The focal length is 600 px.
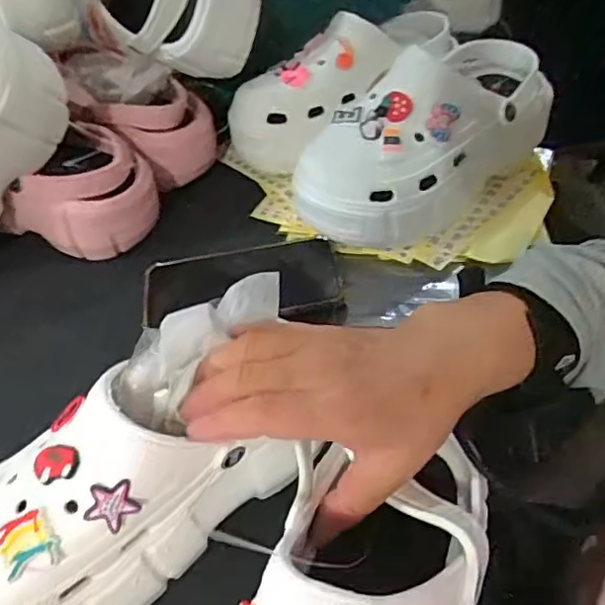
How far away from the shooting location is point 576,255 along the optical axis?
373 millimetres

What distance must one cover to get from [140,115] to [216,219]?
4.52 inches

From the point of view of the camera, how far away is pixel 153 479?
296 mm

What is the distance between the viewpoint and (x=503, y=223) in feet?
1.732

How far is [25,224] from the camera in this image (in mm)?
549

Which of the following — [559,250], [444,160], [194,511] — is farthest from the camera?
[444,160]

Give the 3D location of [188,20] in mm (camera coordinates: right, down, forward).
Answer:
(-95, -235, 499)

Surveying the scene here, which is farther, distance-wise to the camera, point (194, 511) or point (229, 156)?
point (229, 156)

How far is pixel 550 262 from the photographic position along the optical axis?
1.197ft

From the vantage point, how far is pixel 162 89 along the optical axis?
1.892 ft

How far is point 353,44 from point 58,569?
474mm

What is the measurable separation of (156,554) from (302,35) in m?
0.538

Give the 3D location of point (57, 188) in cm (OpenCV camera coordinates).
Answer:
(-20.2, -9.4, 49.3)

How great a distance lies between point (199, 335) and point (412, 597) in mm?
167

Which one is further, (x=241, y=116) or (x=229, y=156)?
(x=229, y=156)

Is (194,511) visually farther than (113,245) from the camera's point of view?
No

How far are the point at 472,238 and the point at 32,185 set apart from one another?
0.374m

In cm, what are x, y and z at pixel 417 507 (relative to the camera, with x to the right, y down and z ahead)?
(5.8, 10.3, 30.2)

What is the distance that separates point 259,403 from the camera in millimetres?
289

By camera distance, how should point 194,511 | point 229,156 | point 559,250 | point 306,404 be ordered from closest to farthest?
point 306,404 < point 194,511 < point 559,250 < point 229,156

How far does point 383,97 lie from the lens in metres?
0.480

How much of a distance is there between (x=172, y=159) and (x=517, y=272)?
345mm

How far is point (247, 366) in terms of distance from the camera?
305 millimetres
